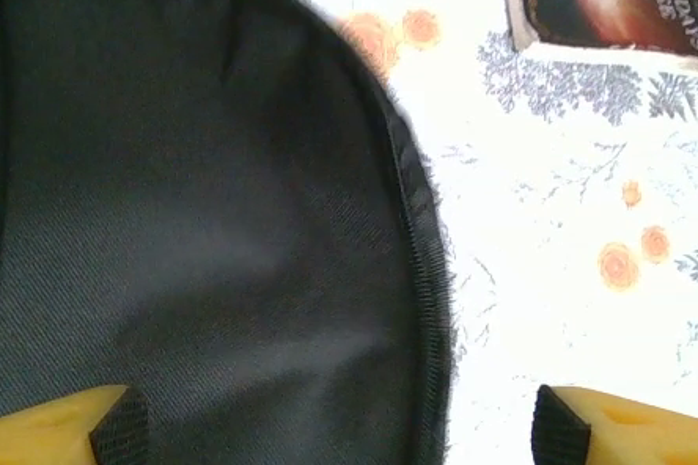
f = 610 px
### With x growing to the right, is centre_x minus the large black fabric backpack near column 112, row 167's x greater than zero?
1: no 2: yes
2

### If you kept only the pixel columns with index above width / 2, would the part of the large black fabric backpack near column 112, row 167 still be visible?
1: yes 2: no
2

